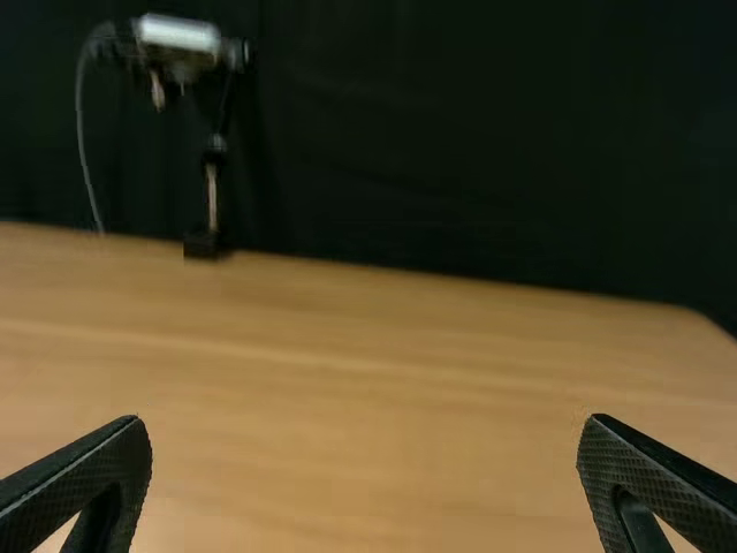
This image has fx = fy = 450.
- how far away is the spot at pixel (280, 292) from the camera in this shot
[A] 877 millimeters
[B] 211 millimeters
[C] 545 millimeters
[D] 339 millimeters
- C
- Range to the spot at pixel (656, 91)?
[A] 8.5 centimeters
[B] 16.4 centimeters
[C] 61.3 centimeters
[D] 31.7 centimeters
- C
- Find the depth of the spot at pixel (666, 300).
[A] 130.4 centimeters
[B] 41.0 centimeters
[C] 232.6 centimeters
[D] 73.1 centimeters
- D
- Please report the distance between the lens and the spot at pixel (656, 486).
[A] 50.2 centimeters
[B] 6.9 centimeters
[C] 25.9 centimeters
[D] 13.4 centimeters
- B
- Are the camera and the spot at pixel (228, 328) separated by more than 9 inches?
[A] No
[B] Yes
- B
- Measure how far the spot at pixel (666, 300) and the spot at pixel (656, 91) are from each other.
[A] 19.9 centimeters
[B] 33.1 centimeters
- B
